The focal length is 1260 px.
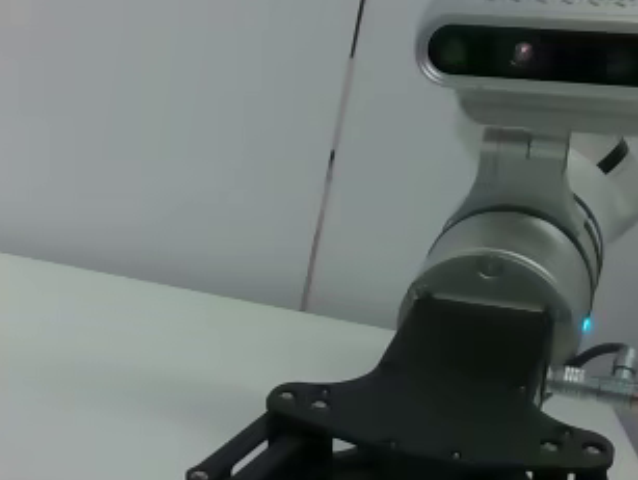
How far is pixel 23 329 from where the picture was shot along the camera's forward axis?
2.414ft

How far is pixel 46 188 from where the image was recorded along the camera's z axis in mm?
875

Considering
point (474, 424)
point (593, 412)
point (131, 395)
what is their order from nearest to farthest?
point (474, 424) < point (131, 395) < point (593, 412)

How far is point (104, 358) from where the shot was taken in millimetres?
717

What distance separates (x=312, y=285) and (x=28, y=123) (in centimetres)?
22.9

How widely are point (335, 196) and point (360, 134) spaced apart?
0.05 metres

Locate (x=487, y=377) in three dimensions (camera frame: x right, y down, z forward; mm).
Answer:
(51, 42, 392)

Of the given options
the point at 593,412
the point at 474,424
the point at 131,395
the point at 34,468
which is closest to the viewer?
the point at 474,424

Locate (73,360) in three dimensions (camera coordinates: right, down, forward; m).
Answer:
(-0.138, 0.068, 0.704)

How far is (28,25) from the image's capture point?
2.775ft

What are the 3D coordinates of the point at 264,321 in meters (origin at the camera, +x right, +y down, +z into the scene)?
(-0.036, 0.054, 0.844)

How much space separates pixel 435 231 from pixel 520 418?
0.51 m

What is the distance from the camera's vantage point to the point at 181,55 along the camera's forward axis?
0.85m

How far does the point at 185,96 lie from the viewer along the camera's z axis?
85.7 cm

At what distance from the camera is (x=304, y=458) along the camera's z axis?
371 millimetres

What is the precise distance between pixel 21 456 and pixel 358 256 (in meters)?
0.36

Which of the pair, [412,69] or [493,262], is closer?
[493,262]

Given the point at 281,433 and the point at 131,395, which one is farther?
the point at 131,395

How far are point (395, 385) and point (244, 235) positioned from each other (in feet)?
1.66

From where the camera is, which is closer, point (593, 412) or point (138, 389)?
point (138, 389)

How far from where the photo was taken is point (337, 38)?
847 millimetres

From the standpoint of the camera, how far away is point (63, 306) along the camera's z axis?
31.12 inches

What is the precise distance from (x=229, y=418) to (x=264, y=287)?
9.11 inches
